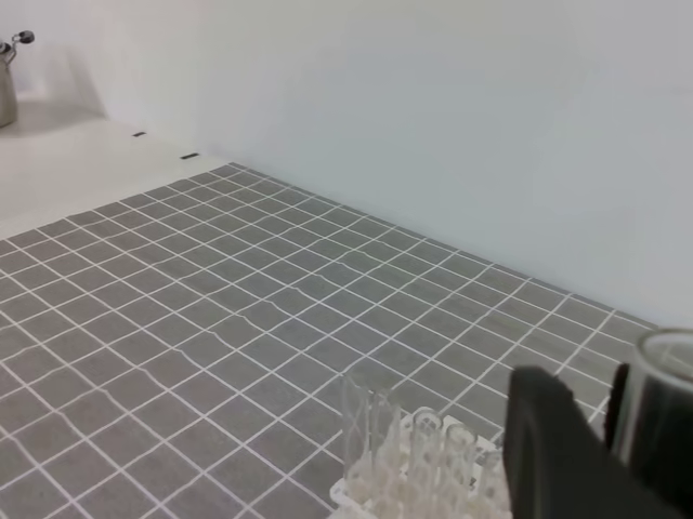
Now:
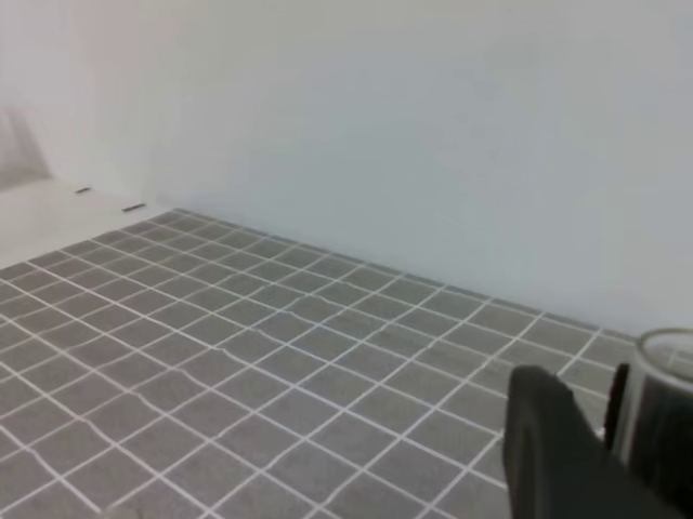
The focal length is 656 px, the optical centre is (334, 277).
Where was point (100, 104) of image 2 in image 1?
[166, 63]
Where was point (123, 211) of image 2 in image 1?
[182, 159]
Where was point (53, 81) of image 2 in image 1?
[121, 36]
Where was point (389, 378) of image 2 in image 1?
[420, 318]
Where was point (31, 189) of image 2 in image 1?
[93, 129]
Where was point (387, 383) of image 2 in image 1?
[419, 321]
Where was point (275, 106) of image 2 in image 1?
[332, 92]
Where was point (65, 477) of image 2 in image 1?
[207, 368]
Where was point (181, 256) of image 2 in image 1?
[246, 208]
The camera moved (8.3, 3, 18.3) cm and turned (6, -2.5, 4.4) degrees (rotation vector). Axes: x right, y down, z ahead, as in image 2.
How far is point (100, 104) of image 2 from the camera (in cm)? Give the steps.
Same point in image 1: (166, 63)
Lens distortion: small
Corrected for the turn = (166, 63) rotated by (-6, 2.5, -4.4) degrees = (188, 150)
Parallax in x = 188 − 100 = 88 px
Pixels from centre = 188 − 334 = -146 px
Depth = (focal length × move right − pixels from centre × move ahead) ÷ parallax = (656 × 8.3 − (-146) × 18.3) ÷ 88 = (5444.8 − (-2671.8)) ÷ 88 = 8116.6 ÷ 88 = 92.2 cm
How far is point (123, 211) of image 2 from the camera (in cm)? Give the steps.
Same point in image 1: (182, 159)
Lens distortion: small
Corrected for the turn = (182, 159) rotated by (-6, 2.5, -4.4) degrees = (208, 240)
Parallax in x = 208 − 123 = 85 px
Pixels from centre = 208 − 334 = -126 px
Depth = (focal length × move right − pixels from centre × move ahead) ÷ parallax = (656 × 8.3 − (-126) × 18.3) ÷ 85 = (5444.8 − (-2305.8)) ÷ 85 = 7750.6 ÷ 85 = 91.2 cm
